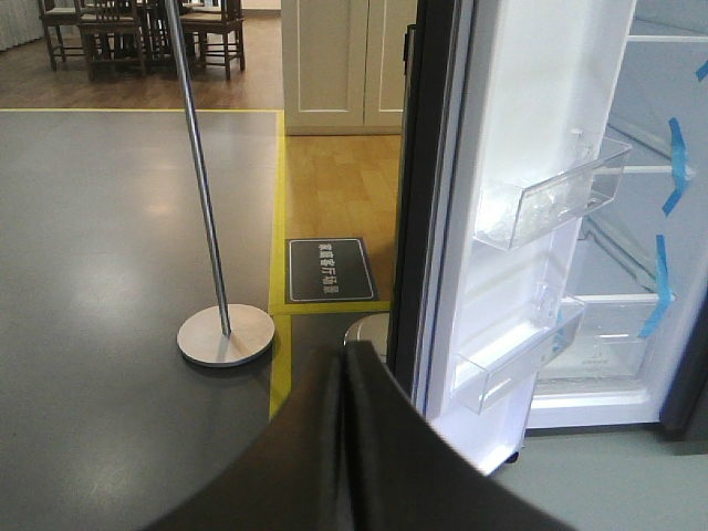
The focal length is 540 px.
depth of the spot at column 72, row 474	116.8 centimeters
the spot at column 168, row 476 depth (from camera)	116.4 centimeters
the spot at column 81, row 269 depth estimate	190.5 centimeters
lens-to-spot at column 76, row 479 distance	115.3 centimeters
